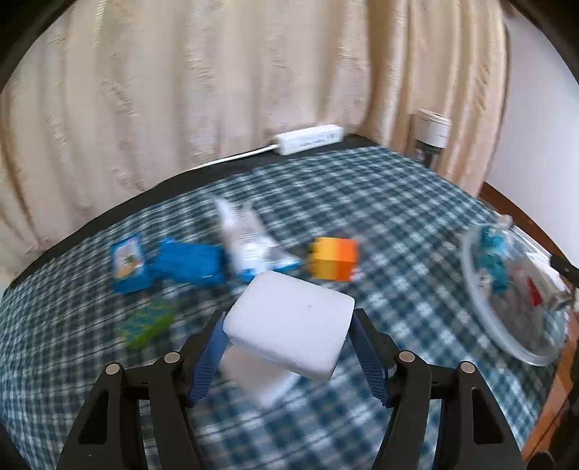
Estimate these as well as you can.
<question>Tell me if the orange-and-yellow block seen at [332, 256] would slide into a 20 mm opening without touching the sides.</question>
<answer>nope</answer>
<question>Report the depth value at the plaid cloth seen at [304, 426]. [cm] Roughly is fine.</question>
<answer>The depth is 13 cm.</answer>
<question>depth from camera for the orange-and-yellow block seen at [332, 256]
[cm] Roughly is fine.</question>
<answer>Depth: 21 cm.</answer>
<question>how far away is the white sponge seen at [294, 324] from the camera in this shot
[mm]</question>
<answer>Close to 103 mm.</answer>
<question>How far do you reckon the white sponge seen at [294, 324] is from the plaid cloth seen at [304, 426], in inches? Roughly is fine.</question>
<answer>It comes to 4 in.</answer>
